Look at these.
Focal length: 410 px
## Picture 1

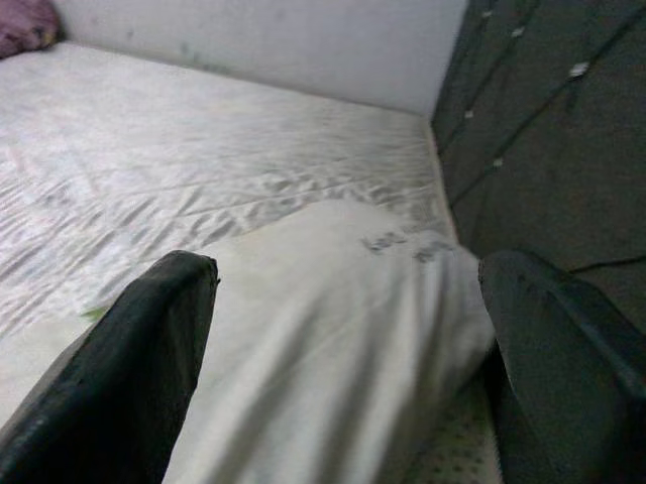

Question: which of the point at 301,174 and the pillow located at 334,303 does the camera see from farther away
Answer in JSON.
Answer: {"result": "point at 301,174"}

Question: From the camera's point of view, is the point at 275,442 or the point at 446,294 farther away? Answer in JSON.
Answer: {"result": "point at 446,294"}

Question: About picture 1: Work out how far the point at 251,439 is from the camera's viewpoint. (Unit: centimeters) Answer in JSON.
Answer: {"result_cm": 27.0}

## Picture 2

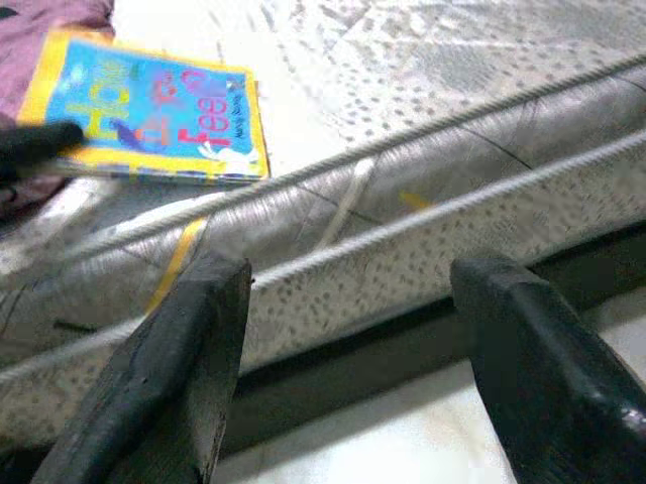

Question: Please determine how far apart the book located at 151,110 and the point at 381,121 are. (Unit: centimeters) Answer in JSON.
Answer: {"result_cm": 18.9}

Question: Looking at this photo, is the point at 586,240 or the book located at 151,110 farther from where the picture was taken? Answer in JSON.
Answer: {"result": "point at 586,240"}

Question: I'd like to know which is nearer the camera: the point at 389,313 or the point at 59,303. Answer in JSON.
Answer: {"result": "point at 59,303"}

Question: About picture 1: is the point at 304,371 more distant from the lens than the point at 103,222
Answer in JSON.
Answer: {"result": false}

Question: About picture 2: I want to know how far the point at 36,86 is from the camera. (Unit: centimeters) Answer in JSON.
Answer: {"result_cm": 31.1}

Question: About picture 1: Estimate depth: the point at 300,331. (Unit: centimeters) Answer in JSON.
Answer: {"result_cm": 34.3}

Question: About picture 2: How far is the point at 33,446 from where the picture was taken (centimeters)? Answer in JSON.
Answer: {"result_cm": 39.9}

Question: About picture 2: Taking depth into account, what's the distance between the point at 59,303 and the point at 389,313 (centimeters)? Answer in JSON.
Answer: {"result_cm": 29.7}

